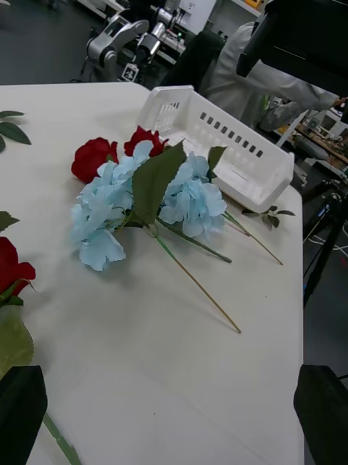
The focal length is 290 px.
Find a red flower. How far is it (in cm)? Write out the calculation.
Pixel: (86, 162)
Opposite edges: (72, 173), (116, 143)
Span in the image = √((116 − 72)² + (173 − 143)²) = 53 px
Actual span ≈ 8.4 cm
Distance from the camera = focal length × actual span ÷ span in the image = 290 × 8.4 ÷ 53 = 46.0 cm
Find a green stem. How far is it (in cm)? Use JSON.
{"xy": [70, 453], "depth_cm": 21.7}
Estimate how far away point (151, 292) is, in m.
0.368
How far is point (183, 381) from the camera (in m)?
0.302
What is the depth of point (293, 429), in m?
0.321
